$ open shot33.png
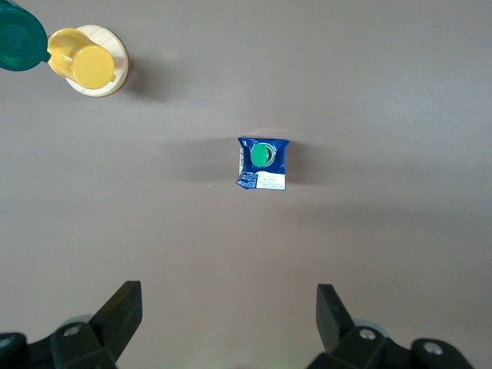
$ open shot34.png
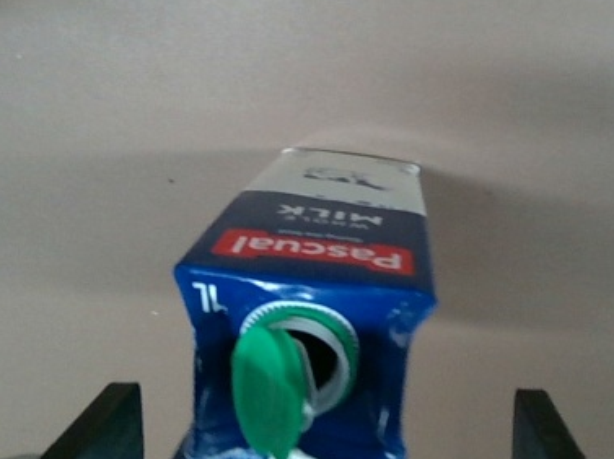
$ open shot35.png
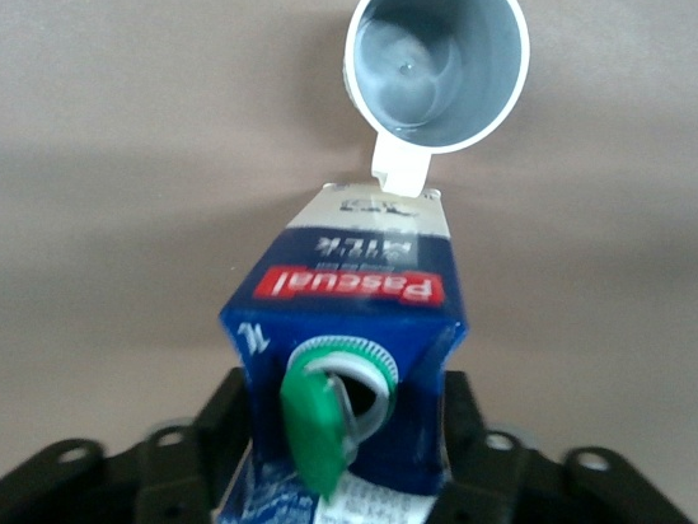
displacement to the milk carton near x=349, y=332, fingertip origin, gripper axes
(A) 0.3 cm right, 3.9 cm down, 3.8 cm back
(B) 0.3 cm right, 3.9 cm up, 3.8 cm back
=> B
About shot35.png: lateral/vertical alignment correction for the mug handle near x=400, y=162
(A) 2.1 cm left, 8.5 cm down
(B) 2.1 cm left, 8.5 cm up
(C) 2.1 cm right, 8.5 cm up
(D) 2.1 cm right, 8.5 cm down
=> C
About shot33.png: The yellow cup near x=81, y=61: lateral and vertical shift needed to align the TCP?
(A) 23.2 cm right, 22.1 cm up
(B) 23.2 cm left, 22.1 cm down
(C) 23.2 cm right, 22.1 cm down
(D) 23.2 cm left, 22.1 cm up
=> D
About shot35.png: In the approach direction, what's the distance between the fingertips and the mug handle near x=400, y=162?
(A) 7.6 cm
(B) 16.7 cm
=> A
